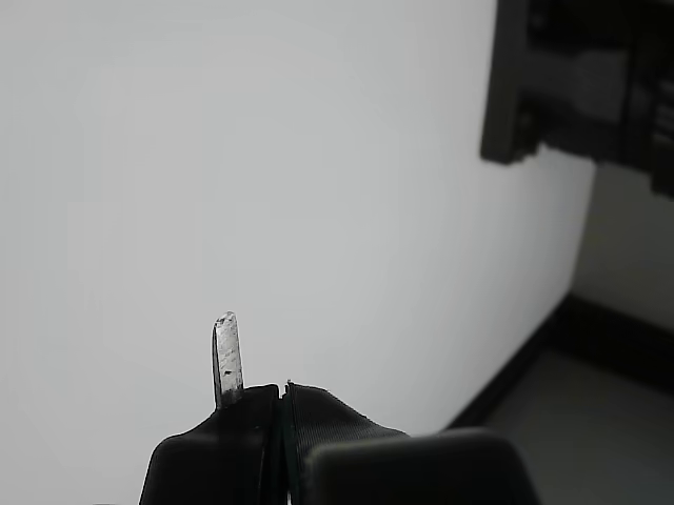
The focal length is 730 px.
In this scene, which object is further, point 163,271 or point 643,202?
point 643,202

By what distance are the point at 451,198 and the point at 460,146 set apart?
33 mm

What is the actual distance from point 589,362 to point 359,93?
674 millimetres

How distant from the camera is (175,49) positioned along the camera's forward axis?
215mm

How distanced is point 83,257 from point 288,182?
10.4 cm

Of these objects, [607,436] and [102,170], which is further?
[607,436]

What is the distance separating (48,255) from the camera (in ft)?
0.655

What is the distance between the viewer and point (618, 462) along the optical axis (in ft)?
2.436

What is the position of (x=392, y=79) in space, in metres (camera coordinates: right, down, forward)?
(0.020, -0.090, 0.337)

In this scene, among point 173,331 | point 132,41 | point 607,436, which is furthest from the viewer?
point 607,436

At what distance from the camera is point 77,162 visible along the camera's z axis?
19.8cm

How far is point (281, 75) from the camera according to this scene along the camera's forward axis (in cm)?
26.5

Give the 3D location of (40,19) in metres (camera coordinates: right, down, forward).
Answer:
(-0.083, -0.067, 0.167)

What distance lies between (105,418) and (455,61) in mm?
271

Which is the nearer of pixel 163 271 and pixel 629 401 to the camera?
pixel 163 271

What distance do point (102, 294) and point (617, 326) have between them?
31.62 inches

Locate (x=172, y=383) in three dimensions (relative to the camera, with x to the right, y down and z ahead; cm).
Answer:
(-6.8, 4.4, 26.8)

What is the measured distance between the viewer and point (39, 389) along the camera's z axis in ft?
0.688

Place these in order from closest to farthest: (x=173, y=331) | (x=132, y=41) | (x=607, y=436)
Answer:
1. (x=132, y=41)
2. (x=173, y=331)
3. (x=607, y=436)

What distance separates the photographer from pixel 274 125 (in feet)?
0.893

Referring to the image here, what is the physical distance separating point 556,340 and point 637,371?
12.1 cm

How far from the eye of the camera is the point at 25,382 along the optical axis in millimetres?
204

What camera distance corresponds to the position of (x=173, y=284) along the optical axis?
0.826ft
